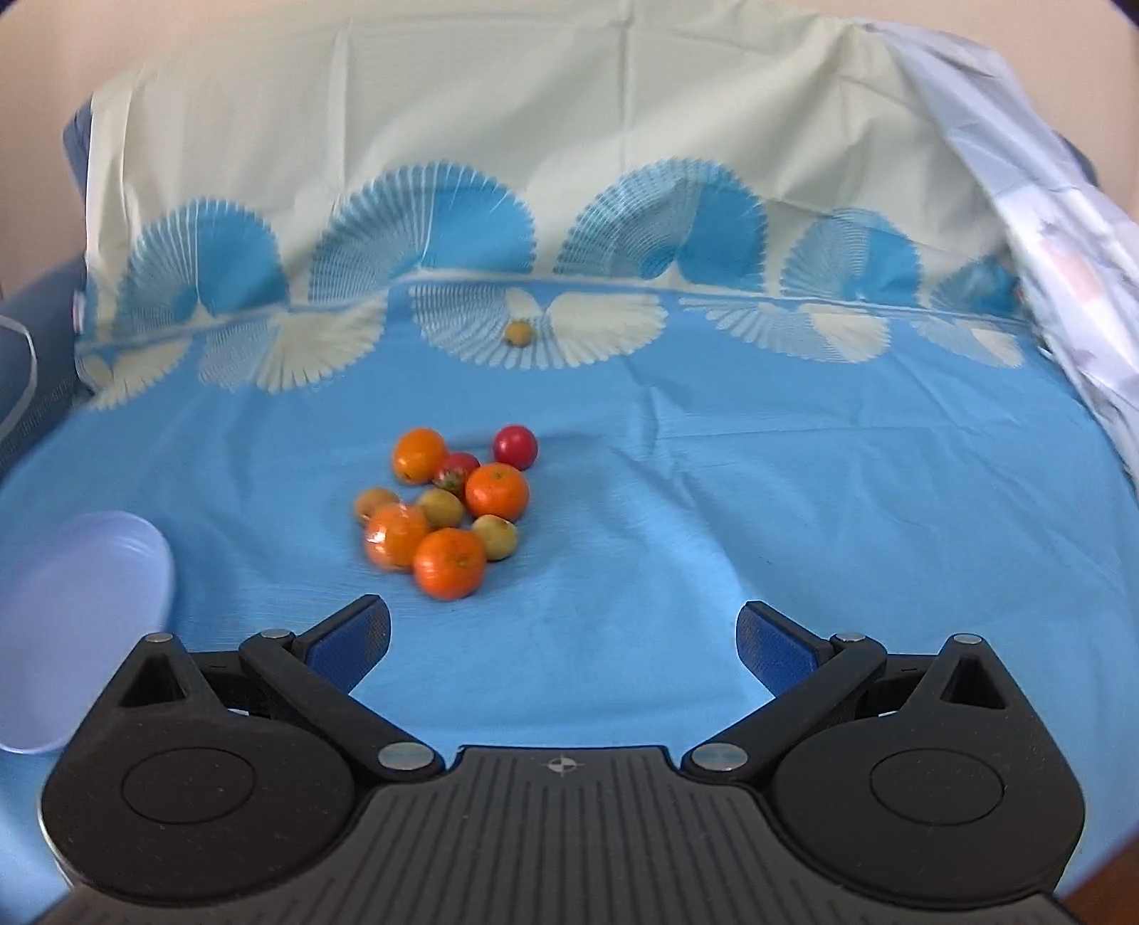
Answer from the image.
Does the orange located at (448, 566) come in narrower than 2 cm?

nope

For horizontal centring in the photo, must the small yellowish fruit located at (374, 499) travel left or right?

right

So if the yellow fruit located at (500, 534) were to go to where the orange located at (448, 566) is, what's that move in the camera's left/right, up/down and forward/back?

2.3 cm to the left, 1.4 cm down, 2.6 cm back

